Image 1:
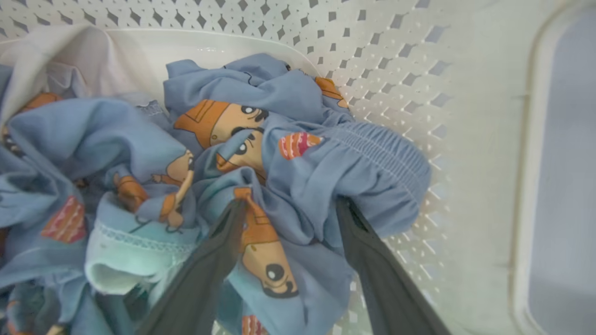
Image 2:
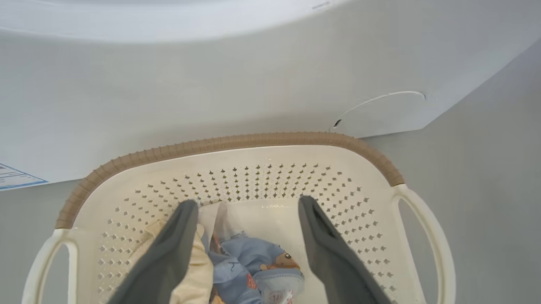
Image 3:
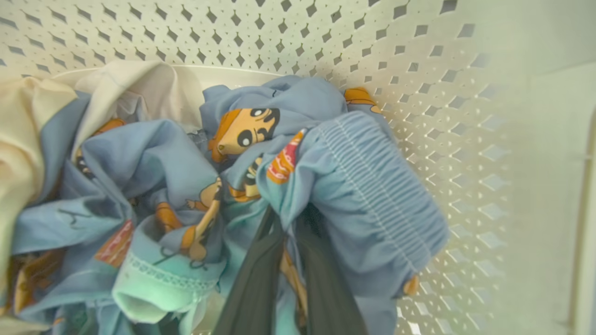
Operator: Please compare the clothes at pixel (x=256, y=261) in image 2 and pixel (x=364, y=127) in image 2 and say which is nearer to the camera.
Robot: The clothes at pixel (x=256, y=261) in image 2.
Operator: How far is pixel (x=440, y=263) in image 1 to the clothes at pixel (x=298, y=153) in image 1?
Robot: 7.4 cm.
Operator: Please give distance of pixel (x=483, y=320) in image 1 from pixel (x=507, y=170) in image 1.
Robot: 5.4 cm.
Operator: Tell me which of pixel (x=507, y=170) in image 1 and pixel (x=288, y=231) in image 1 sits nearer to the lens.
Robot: Pixel (x=507, y=170) in image 1.
